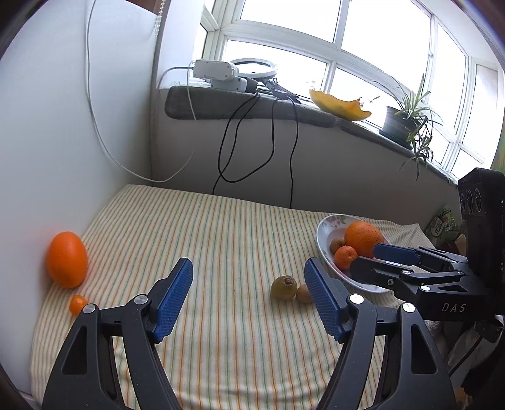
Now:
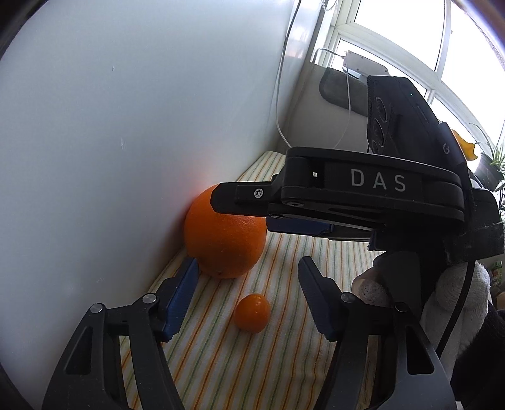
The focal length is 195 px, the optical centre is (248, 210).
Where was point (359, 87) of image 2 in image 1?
[201, 94]
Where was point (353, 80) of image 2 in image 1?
[195, 90]
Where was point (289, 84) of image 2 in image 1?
[128, 123]
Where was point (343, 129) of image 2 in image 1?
[195, 139]
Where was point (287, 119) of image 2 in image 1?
[147, 147]
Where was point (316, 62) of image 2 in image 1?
[161, 86]
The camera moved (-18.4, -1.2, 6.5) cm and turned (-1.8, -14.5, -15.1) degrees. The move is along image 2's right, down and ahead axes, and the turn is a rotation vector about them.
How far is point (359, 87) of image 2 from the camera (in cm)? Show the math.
In image 1: (201, 94)
Lens distortion: too large to triangulate
Estimated depth ≈ 31.6 cm
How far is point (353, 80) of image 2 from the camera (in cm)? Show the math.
In image 1: (195, 90)
Lens distortion: too large to triangulate
Estimated depth ≈ 31.5 cm
